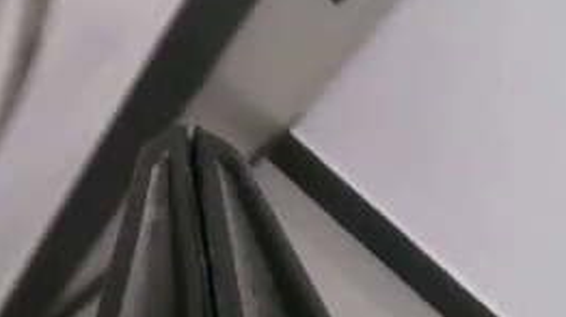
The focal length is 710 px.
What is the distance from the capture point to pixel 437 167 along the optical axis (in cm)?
130.4

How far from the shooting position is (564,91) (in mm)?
1187

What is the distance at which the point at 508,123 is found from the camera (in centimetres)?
123.4

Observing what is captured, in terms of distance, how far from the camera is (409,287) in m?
1.413

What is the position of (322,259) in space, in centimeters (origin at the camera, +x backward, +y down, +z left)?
(-131.6, 18.4, -6.5)

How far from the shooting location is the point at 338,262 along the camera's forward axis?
1.343m

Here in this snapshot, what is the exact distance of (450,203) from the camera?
132.3 cm

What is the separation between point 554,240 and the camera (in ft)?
4.209

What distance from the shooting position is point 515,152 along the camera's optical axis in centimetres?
124.8

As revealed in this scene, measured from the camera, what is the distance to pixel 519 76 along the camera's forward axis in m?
1.199

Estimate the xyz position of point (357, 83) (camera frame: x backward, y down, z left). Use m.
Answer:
(-1.295, -0.132, -0.121)
